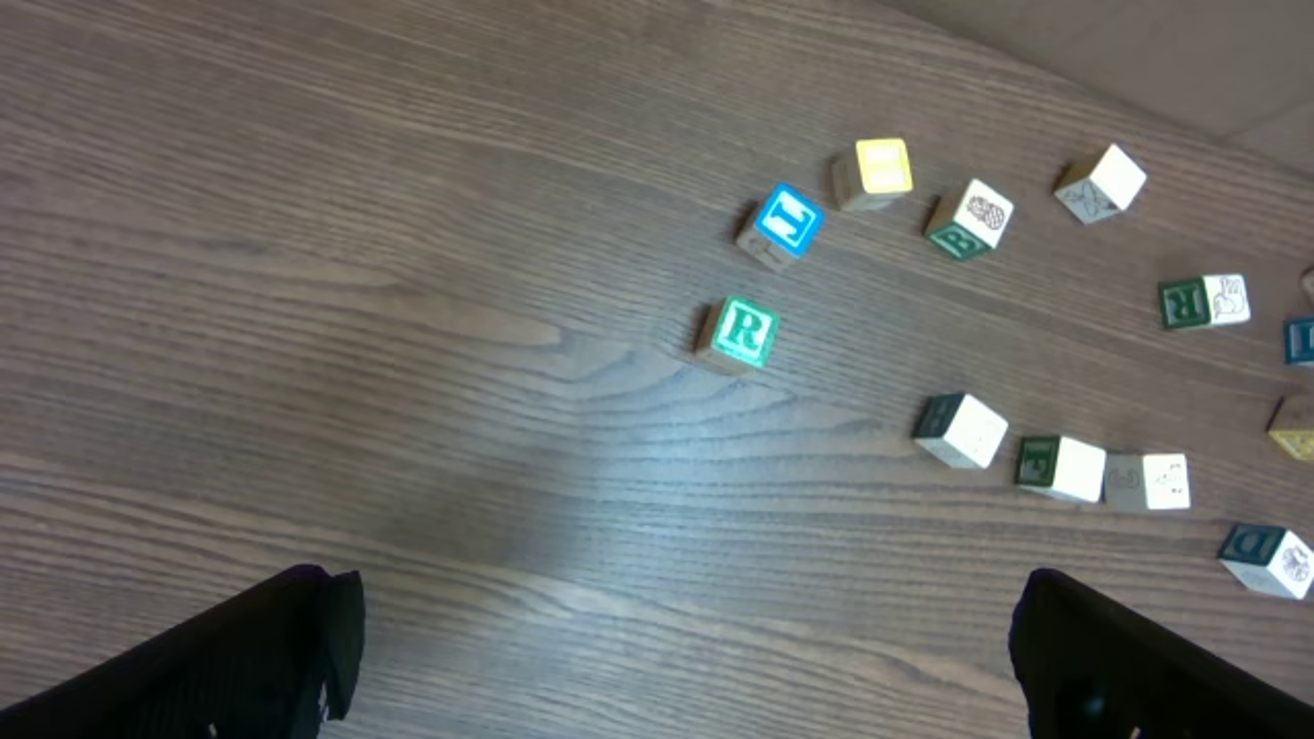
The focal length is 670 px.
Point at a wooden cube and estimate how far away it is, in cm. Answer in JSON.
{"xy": [1101, 183], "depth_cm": 39.5}
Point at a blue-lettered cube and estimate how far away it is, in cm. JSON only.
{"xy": [777, 235], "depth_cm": 34.4}
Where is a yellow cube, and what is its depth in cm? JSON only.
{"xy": [869, 171], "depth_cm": 36.0}
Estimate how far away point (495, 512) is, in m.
0.328
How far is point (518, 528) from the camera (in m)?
0.330
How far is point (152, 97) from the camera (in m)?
0.318
